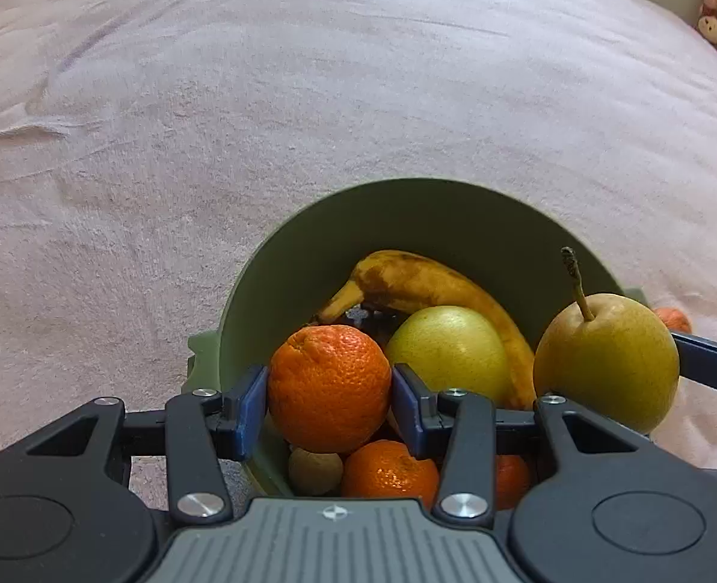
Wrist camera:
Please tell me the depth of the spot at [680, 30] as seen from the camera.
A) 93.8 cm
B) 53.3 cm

A

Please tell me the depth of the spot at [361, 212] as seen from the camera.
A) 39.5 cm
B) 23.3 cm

B

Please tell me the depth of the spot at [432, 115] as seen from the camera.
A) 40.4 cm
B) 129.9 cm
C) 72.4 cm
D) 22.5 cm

A

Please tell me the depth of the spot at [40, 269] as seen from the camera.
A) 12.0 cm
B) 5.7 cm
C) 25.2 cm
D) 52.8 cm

C

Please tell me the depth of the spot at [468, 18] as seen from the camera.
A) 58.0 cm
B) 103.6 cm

A

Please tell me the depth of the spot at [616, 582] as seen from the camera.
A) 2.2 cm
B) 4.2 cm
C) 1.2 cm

B

